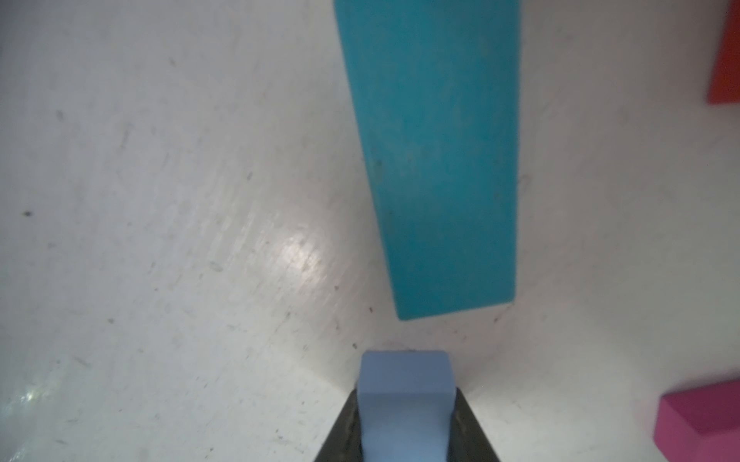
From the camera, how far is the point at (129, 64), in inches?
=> roughly 2.1 inches
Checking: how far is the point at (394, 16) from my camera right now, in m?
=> roughly 0.050 metres
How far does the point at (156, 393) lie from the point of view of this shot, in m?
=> roughly 0.091 metres
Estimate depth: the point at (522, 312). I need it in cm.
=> roughly 8.2 centimetres
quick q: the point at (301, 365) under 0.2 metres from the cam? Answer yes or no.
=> yes
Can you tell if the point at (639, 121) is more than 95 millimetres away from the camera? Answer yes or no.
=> no
